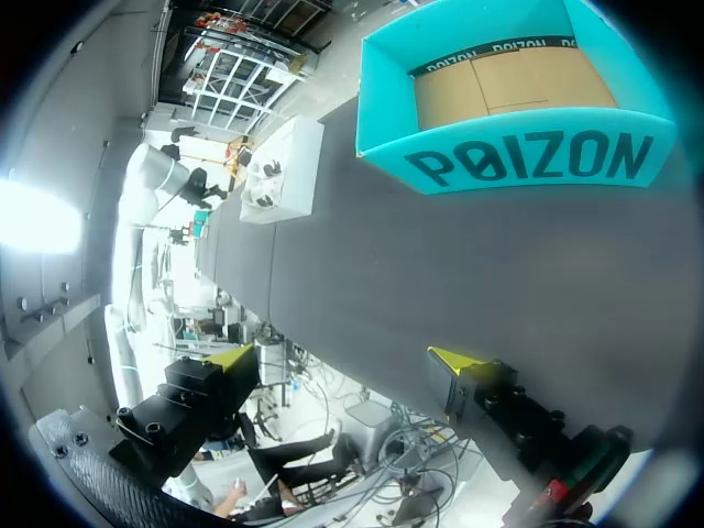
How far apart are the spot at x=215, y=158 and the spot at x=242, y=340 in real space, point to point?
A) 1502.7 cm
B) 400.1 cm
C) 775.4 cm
B
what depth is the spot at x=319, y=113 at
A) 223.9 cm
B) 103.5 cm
A
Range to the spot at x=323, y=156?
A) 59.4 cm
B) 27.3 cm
A
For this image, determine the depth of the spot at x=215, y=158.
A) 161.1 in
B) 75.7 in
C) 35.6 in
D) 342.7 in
A
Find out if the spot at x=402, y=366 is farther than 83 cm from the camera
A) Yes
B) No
B
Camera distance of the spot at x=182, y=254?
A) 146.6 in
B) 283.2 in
A
